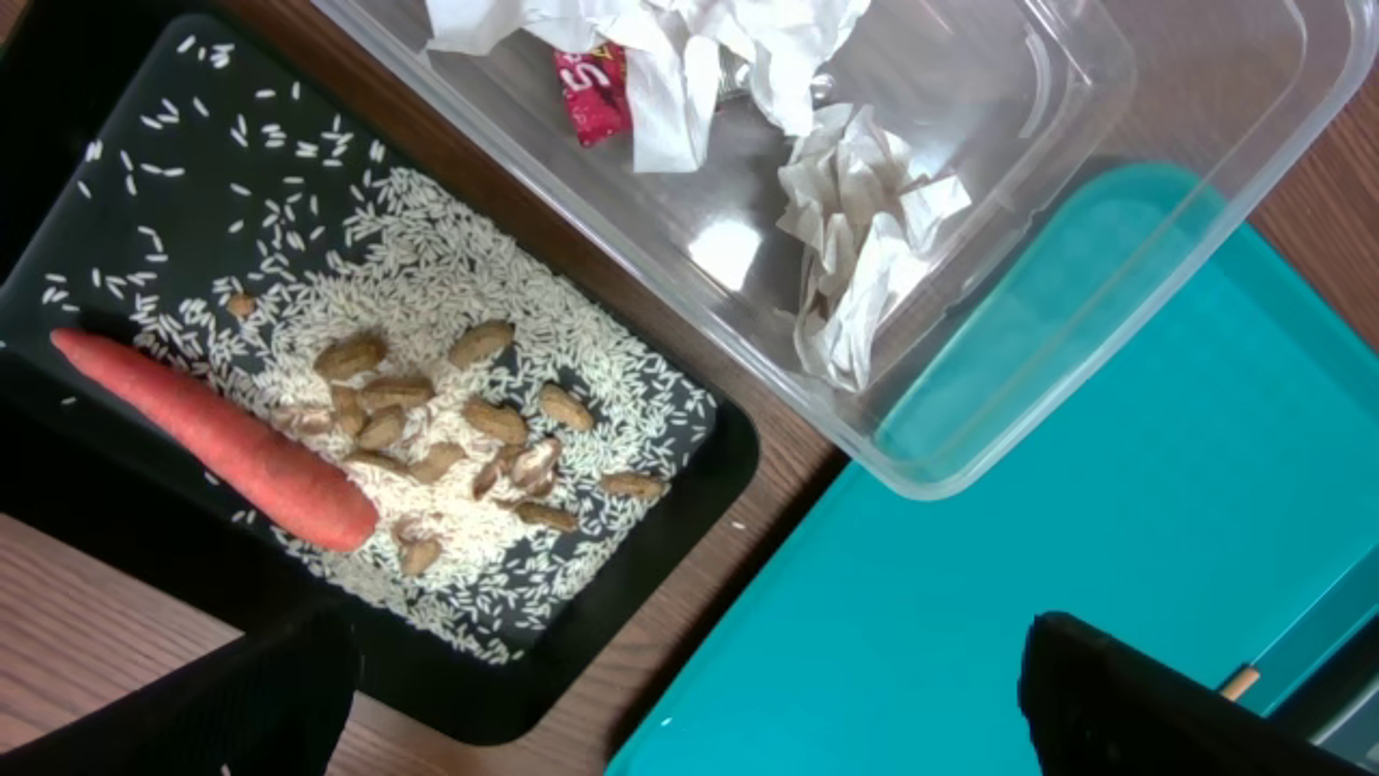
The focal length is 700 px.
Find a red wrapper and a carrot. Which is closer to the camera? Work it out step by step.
Red wrapper: pixel (591, 72), depth ≈ 22.5 cm
Carrot: pixel (294, 486), depth ≈ 26.9 cm
Comparison: 22.5 < 26.9
Closer to the camera: red wrapper
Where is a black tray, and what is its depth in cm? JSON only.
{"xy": [108, 488], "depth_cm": 27.2}
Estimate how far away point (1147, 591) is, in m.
0.368
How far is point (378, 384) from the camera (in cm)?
27.6
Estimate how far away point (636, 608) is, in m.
0.297
